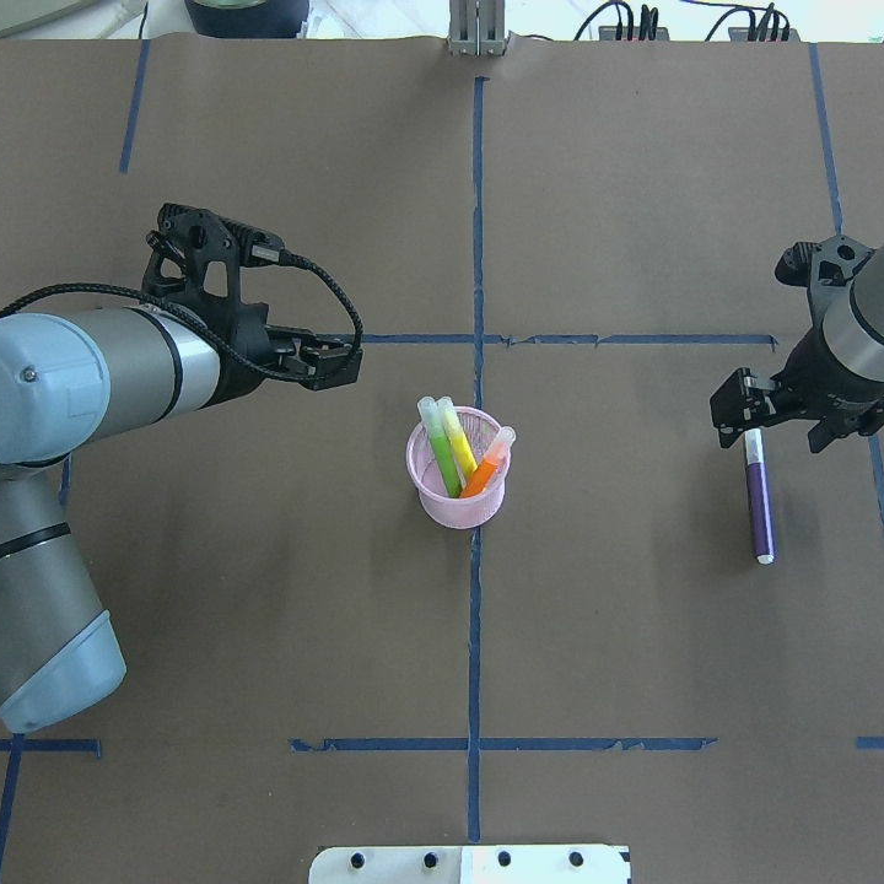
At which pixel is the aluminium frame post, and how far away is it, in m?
(476, 27), 0.994 m
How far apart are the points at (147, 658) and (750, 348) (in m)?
0.66
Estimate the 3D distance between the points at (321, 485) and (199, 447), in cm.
13.0
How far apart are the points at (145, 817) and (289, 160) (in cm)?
68.8
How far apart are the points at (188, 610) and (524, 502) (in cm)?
32.9
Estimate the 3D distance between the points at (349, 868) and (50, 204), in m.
0.76
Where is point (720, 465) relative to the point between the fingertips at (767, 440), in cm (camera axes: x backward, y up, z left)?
-6.2, -2.6, 2.8
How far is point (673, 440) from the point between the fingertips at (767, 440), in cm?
9.9
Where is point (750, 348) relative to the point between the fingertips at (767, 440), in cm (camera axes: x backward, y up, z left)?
-10.5, 9.6, -1.5
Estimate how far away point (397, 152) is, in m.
0.98
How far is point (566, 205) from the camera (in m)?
0.96
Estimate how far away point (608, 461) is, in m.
0.86
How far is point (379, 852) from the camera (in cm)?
71.2
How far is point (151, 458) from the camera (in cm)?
85.1
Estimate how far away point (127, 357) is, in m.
0.49
